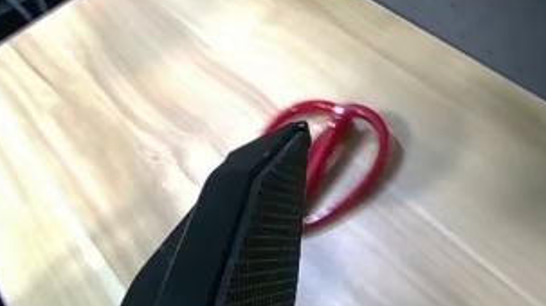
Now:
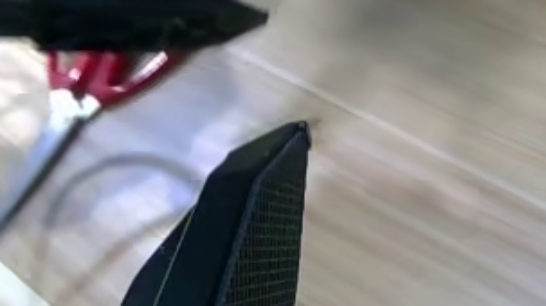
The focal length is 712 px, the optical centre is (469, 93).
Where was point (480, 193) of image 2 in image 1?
out of view
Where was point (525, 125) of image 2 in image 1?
out of view
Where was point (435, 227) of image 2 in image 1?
out of view
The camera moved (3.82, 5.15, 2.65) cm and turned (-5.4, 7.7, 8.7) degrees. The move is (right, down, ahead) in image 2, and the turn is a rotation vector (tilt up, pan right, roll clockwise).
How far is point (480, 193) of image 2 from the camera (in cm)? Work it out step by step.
Same point in image 1: out of view, so can't triangulate
Estimated depth ≈ 28.2 cm
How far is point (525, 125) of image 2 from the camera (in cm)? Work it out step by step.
Same point in image 1: out of view, so can't triangulate
Estimated depth ≈ 29.7 cm
